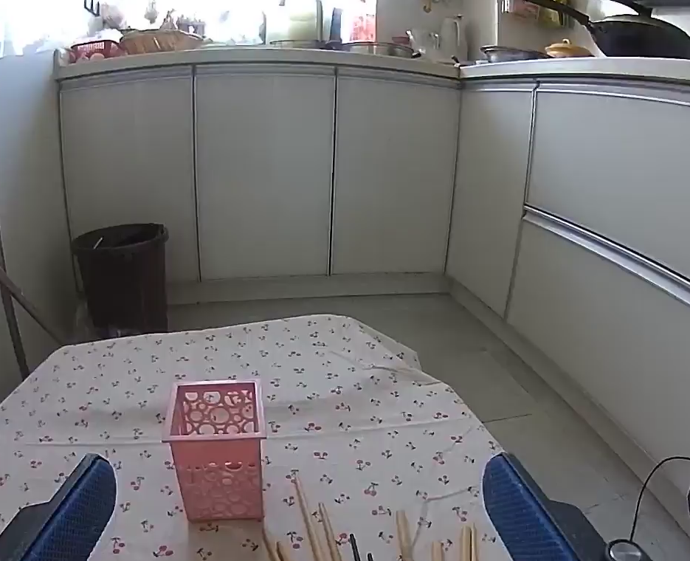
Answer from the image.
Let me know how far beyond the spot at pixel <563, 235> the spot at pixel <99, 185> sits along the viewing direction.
20.8 cm.
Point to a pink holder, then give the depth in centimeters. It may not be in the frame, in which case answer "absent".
<218, 458>, 31.4 cm
